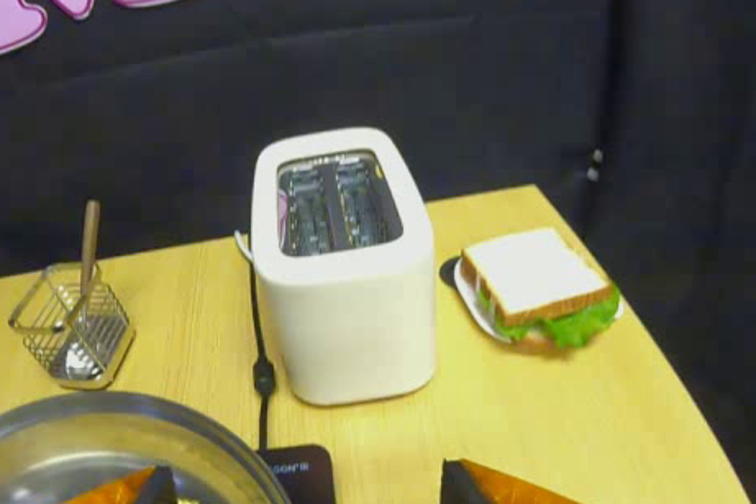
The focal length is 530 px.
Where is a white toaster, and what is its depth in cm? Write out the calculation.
Location: (340, 268)
Edges: (258, 279), (433, 254)
Span in the image = sqrt((433 - 258)**2 + (279 - 254)**2) = 177 px
True span ~ 11.6 cm
Depth = focal length * true span / span in the image = 530 * 11.6 / 177 = 34.7 cm
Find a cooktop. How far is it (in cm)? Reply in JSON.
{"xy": [299, 468], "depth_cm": 33.2}
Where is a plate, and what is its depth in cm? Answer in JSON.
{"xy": [478, 312], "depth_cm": 46.5}
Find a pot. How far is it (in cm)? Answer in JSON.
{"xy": [36, 465], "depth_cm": 27.9}
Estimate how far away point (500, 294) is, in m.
0.431
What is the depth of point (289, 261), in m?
0.352
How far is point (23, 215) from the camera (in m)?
0.741
